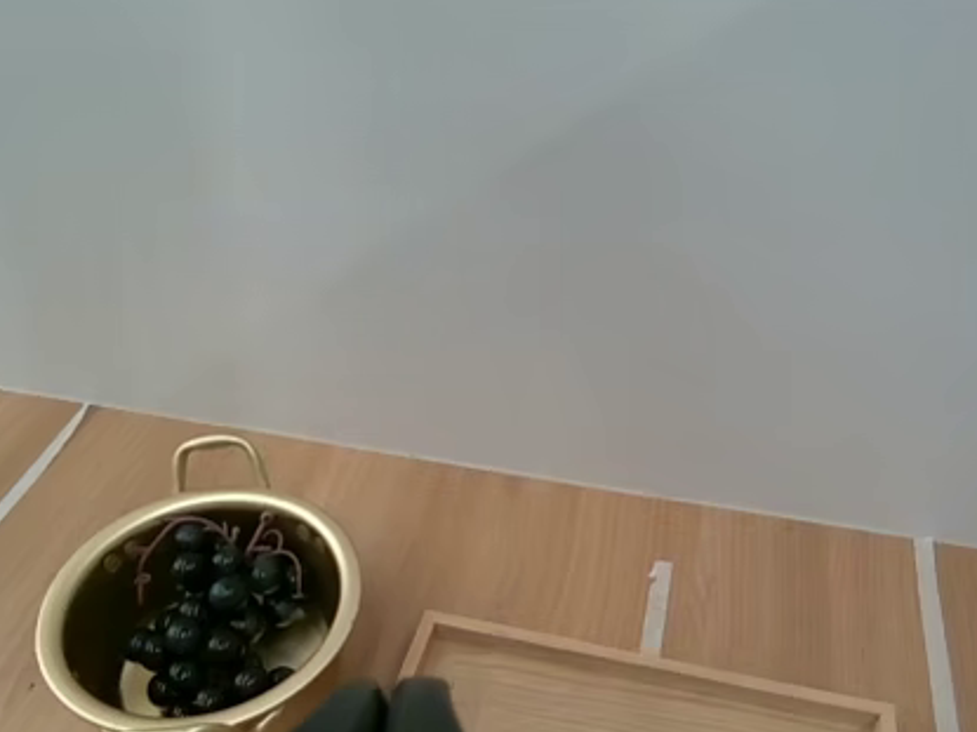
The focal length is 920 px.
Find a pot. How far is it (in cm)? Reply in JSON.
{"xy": [95, 603], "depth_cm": 50.0}
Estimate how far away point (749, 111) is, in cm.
44.2
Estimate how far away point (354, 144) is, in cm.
50.6
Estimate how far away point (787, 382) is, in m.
0.54
